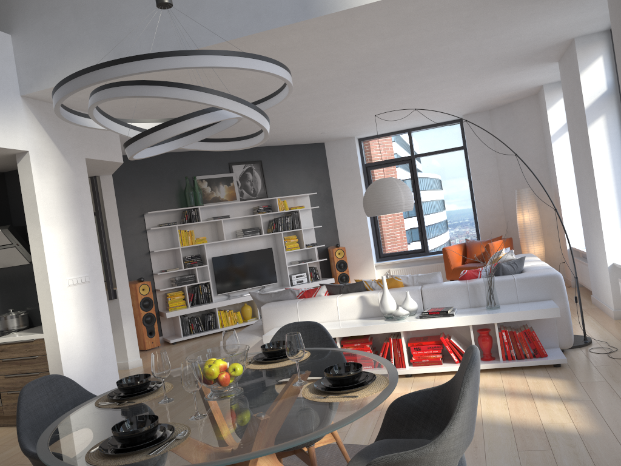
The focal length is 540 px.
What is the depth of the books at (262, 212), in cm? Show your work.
Endpoints: (253, 213), (272, 211)
Physical size ≈ 34.0 cm
Apparent size = √((272 - 253)² + (213 - 211)²) = 19 px
Distance from the camera = focal length × physical size / apparent size = 540 × 34.0 / 19 = 966.3 cm
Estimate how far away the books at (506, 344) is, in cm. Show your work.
Endpoints: (501, 329), (509, 360)
Physical size ≈ 27.5 cm
Apparent size = √((509 - 501)² + (360 - 329)²) = 32 px
Distance from the camera = focal length × physical size / apparent size = 540 × 27.5 / 32 = 464.1 cm
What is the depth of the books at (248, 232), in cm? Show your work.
Endpoints: (236, 234), (261, 230)
Physical size ≈ 43.3 cm
Apparent size = √((261 - 236)² + (234 - 230)²) = 25 px
Distance from the camera = focal length × physical size / apparent size = 540 × 43.3 / 25 = 935.3 cm
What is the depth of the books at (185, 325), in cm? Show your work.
Endpoints: (183, 315), (186, 336)
Physical size ≈ 33.1 cm
Apparent size = √((186 - 183)² + (336 - 315)²) = 21 px
Distance from the camera = focal length × physical size / apparent size = 540 × 33.1 / 21 = 851.1 cm
